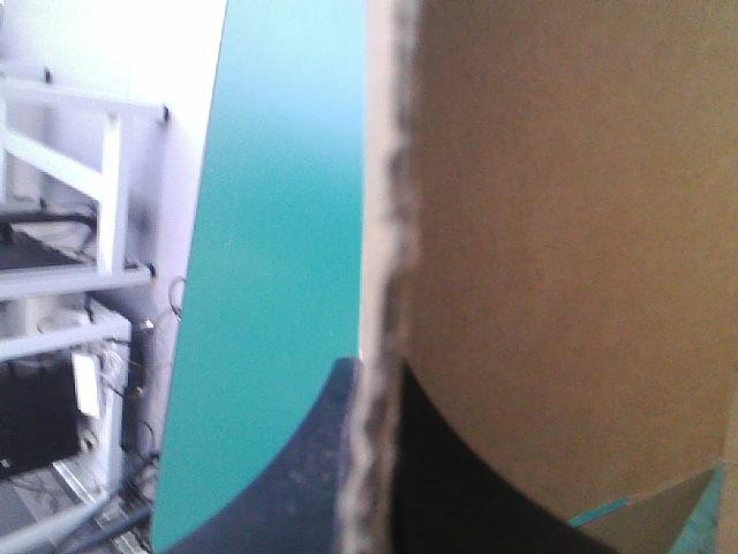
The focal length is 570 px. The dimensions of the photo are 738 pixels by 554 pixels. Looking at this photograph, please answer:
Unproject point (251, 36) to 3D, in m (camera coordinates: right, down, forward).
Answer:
(-0.090, -0.169, 0.457)

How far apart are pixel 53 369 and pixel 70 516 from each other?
1.565 ft

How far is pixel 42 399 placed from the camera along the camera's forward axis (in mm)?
1947

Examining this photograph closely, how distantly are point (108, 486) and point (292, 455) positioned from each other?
7.144ft

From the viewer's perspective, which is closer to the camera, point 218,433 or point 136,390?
point 218,433

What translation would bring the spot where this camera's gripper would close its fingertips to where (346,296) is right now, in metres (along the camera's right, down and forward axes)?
(-0.015, 0.003, 0.289)

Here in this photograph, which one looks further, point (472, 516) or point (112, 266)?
point (112, 266)

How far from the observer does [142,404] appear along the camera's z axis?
1.950 meters

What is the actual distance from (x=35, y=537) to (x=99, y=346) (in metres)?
0.601

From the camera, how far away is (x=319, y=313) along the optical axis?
1.409ft

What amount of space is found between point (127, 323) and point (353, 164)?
5.721ft

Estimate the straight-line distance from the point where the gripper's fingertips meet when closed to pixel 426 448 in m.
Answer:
0.040

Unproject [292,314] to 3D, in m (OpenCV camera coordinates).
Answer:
(-0.057, 0.052, 0.450)

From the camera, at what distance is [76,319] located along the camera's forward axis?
1.975 metres

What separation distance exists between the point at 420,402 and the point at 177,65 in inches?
69.13

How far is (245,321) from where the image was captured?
0.491m

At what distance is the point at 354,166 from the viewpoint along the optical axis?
397 millimetres

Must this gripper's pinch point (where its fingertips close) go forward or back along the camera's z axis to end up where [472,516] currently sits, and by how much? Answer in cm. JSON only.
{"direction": "back", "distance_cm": 5.5}

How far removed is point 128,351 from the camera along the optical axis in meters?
1.945

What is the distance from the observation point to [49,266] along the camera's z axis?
1.890 metres

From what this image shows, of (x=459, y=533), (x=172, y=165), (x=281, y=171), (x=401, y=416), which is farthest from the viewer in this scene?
(x=172, y=165)

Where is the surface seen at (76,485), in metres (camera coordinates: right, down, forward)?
(-1.028, 0.847, 2.059)

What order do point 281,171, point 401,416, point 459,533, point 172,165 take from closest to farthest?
point 459,533
point 401,416
point 281,171
point 172,165

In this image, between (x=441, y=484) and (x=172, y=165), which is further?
(x=172, y=165)

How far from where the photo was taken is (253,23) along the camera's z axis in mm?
454

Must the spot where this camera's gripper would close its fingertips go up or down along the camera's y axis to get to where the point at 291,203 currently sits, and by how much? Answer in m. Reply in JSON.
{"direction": "up", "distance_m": 0.066}

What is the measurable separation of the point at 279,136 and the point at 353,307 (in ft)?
0.483
